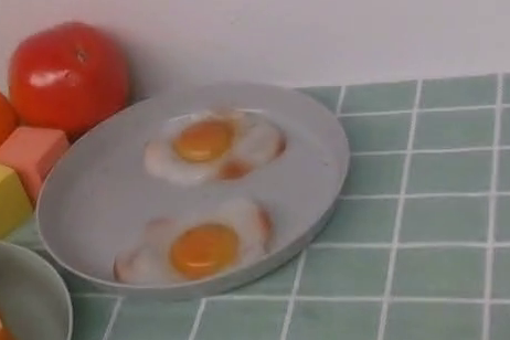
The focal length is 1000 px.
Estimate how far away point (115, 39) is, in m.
0.67
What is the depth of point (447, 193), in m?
0.54
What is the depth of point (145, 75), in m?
0.68
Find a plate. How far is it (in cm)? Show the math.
Position in the image: (102, 195)
Edge pixels: (37, 219), (348, 167)
Span in the image = sqrt((348 - 37)^2 + (219 - 167)^2) = 315 px
Physical span: about 18.3 cm
Depth = focal length * physical span / span in the image = 1000 * 18.3 / 315 = 58.1 cm
